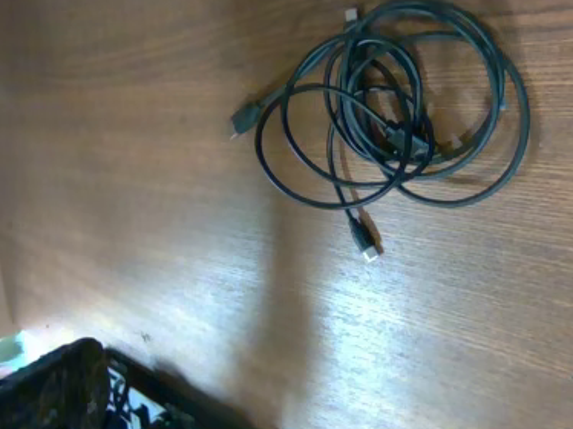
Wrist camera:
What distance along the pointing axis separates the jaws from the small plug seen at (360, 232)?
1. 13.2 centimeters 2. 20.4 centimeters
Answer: 2
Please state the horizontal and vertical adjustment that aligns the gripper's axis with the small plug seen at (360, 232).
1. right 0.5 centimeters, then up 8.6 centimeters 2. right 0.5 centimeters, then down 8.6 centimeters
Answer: 2
